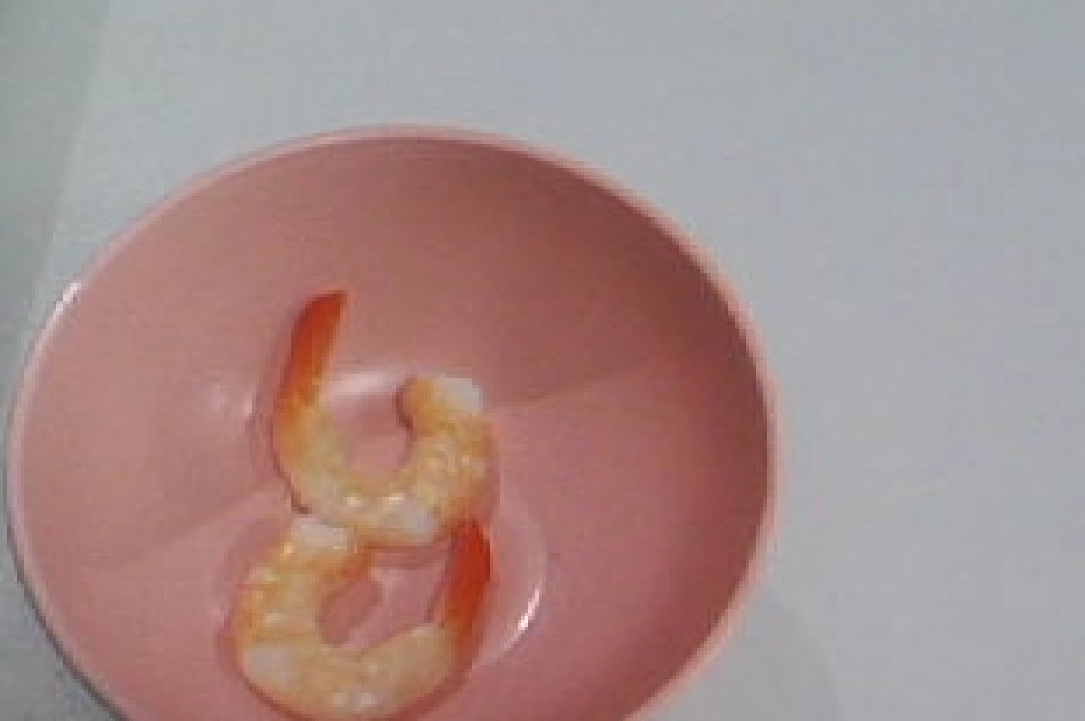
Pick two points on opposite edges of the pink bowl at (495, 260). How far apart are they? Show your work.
Actual size ≈ 13.3 cm
Edge pixels: (8, 470), (771, 470)
Apparent size = 771 − 8 = 763 px
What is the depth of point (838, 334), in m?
0.382
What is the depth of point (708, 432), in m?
0.319
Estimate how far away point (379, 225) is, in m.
0.346
